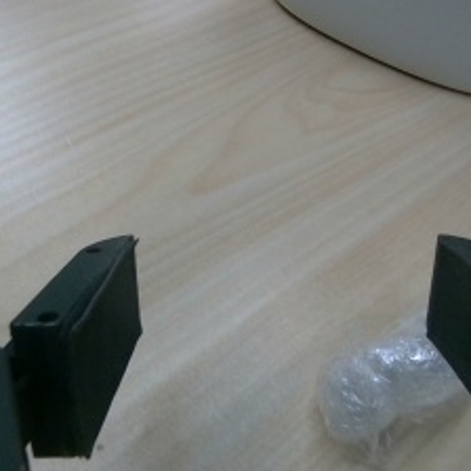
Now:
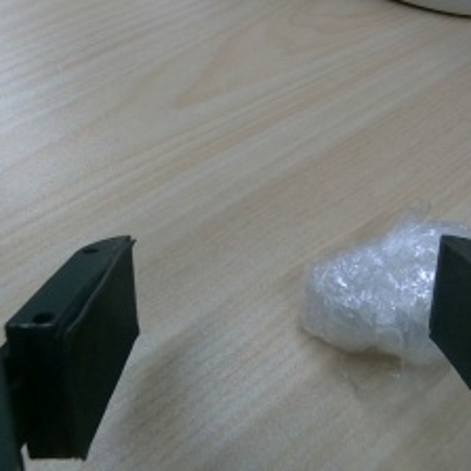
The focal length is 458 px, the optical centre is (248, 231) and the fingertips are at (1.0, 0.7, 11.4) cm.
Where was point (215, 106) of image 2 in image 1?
[234, 192]
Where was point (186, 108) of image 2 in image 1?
[203, 194]
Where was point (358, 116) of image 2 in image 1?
[381, 209]
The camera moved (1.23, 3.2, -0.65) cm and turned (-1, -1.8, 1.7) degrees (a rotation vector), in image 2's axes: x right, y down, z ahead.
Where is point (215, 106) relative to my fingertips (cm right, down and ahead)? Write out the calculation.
In image 1: (234, 192)
Lens distortion: small
With the camera's turn undone = (234, 192) rotated by (1, 1.8, -1.7) degrees = (247, 184)
Parallax in y = 184 − 106 = 78 px
Pixels from centre = 184 − 231 = -47 px
Depth = (focal length × move down − pixels from centre × move ahead) / parallax = (458 × 3.2 − (-47) × (-0.65)) / 78 = (1465.6 − 30.55) / 78 = 1435.05 / 78 = 18.4 cm
Right of the camera = (x − centre x) × depth / focal length = (215 − 248) × 18.4 / 458 = -1.3 cm
Down from the camera = (y − centre y) × depth / focal length = (106 − 231) × 18.4 / 458 = -5.0 cm
From the fingertips = (right, down, depth) − fingertips = (-1.3, -5.0, 18.4) − (1.0, 0.7, 11.4) = (-2.3, -5.7, 7.0) cm
Would closing now pinch that exact spot? no
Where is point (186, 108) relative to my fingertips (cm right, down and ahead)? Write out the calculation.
In image 1: (203, 194)
Lens distortion: small
With the camera's turn undone = (203, 194) rotated by (1, 1.8, -1.7) degrees = (216, 187)
Parallax in y = 187 − 108 = 79 px
Pixels from centre = 187 − 231 = -44 px
Depth = (focal length × move down − pixels from centre × move ahead) / parallax = (458 × 3.2 − (-44) × (-0.65)) / 79 = (1465.6 − 28.6) / 79 = 1437 / 79 = 18.2 cm
Right of the camera = (x − centre x) × depth / focal length = (186 − 248) × 18.2 / 458 = -2.5 cm
Down from the camera = (y − centre y) × depth / focal length = (108 − 231) × 18.2 / 458 = -4.9 cm
From the fingertips = (right, down, depth) − fingertips = (-2.5, -4.9, 18.2) − (1.0, 0.7, 11.4) = (-3.5, -5.6, 6.8) cm
Would closing now pinch that exact spot? no
